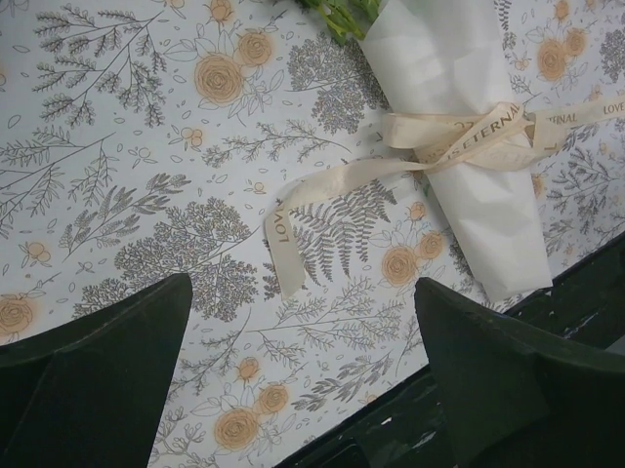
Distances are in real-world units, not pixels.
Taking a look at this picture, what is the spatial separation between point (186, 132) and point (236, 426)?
260mm

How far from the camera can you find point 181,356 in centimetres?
32.1

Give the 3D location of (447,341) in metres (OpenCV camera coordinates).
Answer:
(0.043, 0.031, 0.115)

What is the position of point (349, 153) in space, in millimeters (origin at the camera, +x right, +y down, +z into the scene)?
(41, -77, 353)

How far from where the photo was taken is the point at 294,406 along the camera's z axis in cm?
35.8

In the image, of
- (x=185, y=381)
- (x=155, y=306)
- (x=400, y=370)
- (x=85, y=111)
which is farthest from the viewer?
(x=400, y=370)

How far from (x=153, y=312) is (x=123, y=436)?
33 mm

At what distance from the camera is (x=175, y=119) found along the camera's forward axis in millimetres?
304

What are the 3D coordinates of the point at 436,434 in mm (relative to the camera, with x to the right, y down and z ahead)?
(144, 216, 416)

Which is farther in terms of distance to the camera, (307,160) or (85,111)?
(307,160)

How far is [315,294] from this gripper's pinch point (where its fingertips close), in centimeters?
20.9

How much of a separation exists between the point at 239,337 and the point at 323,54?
26.1 centimetres

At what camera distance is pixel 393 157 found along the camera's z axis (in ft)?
1.206

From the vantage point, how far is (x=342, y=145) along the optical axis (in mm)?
350

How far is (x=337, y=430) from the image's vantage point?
0.376 metres

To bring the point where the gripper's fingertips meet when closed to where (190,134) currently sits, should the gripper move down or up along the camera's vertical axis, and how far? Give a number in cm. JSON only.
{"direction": "up", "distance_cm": 10.2}

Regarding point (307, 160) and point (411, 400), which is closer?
point (307, 160)

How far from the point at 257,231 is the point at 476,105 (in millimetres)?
209

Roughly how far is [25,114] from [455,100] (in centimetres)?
32.9

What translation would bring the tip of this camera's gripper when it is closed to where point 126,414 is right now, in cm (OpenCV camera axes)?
(-4.4, 2.8, -5.2)

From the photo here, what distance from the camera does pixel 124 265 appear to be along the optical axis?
30.1 centimetres

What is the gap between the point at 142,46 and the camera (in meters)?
0.291

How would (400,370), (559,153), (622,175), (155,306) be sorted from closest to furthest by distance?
(155,306), (400,370), (559,153), (622,175)

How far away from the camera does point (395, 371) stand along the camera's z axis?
391mm

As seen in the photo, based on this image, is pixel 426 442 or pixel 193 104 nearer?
pixel 193 104

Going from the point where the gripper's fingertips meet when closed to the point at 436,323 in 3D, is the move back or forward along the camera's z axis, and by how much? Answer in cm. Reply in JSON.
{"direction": "back", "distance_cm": 2.4}

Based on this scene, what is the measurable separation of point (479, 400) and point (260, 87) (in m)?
0.294
